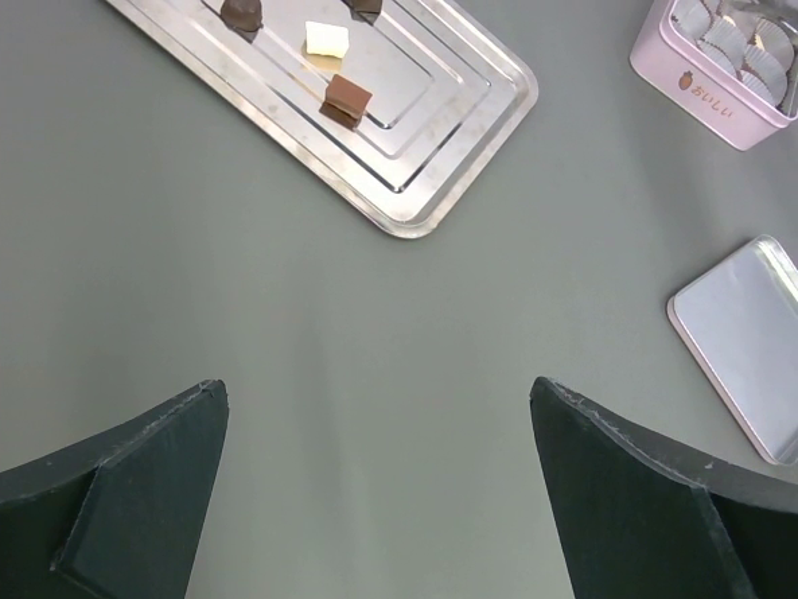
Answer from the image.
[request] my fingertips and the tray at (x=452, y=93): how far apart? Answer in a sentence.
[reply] The tray at (x=452, y=93) is located 16.7 in from the end effector's fingertips.
